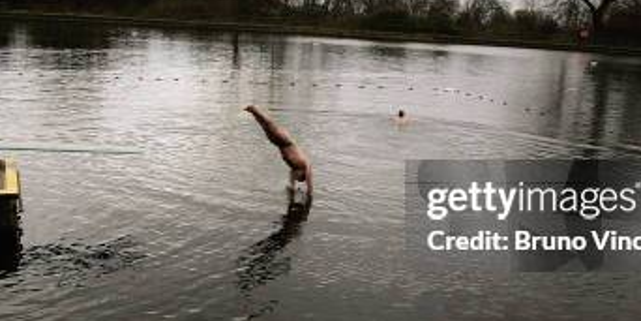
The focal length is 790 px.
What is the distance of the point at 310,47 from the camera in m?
71.8

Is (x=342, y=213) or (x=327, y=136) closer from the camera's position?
(x=342, y=213)

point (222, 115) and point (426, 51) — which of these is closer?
point (222, 115)

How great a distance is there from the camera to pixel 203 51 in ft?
194

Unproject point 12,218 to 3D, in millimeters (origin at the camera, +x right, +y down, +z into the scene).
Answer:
(-5062, 952, 12939)

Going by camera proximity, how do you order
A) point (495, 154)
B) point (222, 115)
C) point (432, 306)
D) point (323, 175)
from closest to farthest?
point (432, 306), point (323, 175), point (495, 154), point (222, 115)

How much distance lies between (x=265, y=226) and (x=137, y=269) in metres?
3.09

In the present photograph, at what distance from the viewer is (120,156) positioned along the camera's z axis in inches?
797

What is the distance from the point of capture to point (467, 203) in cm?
1825

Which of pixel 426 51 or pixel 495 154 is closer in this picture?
pixel 495 154

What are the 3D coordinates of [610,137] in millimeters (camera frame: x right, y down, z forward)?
(10063, -795, 27774)

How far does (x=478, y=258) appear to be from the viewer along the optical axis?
1386cm

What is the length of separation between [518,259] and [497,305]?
2.11 metres

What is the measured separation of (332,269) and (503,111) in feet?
72.2

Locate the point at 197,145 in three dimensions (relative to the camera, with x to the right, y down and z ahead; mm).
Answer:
(-3439, -423, 22087)

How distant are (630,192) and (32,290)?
14.3 m

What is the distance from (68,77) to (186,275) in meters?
27.0

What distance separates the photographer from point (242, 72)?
44.7m

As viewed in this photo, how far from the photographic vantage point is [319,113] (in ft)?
98.5

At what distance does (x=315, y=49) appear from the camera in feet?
228

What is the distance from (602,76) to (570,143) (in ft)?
109

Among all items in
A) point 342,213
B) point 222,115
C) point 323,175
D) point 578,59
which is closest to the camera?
point 342,213

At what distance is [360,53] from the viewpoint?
68848 mm
